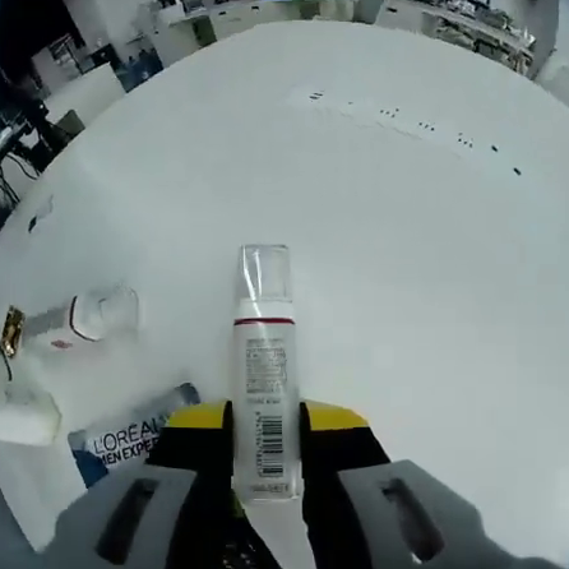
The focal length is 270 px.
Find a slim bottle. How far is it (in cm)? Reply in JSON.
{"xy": [262, 368], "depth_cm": 10.4}
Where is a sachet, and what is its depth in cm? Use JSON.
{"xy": [132, 440], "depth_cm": 12.4}
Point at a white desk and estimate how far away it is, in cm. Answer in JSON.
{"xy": [463, 297], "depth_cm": 12.4}
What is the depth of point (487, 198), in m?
0.146
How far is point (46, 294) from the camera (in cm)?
20.0
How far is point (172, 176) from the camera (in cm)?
22.1
